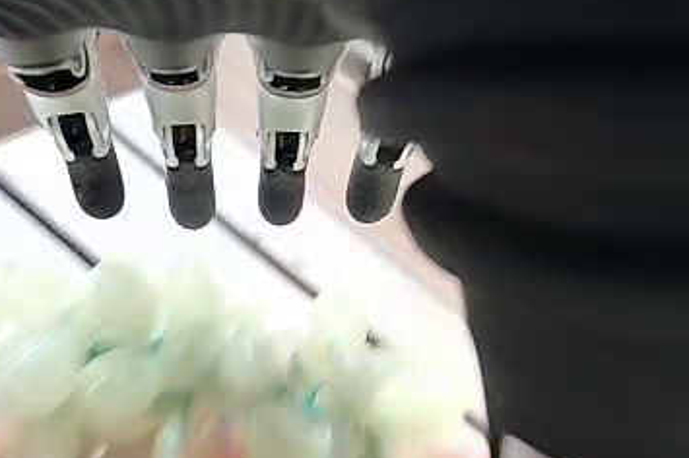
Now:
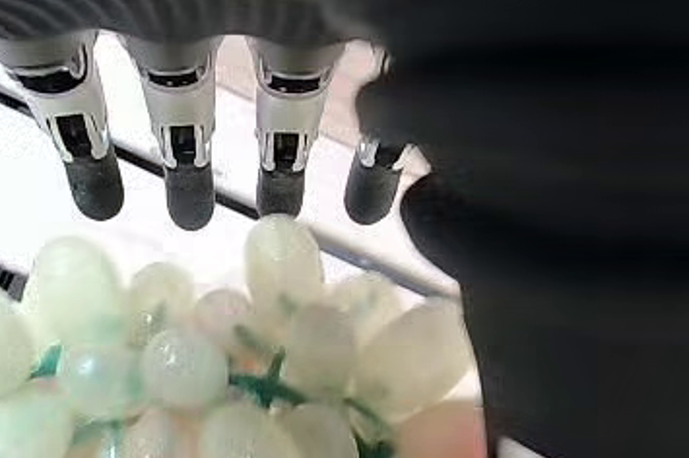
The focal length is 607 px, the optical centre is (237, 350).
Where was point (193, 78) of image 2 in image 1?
on the gripper
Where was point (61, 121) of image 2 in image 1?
on the gripper
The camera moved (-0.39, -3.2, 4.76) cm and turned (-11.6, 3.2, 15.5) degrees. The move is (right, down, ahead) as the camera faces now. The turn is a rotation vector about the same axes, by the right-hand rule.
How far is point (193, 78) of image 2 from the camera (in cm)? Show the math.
Same point in image 1: it moves with the camera, so can't triangulate
Depth ≈ 12.3 cm
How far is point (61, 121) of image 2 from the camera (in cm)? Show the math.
Same point in image 1: it moves with the camera, so can't triangulate
Depth ≈ 11.9 cm
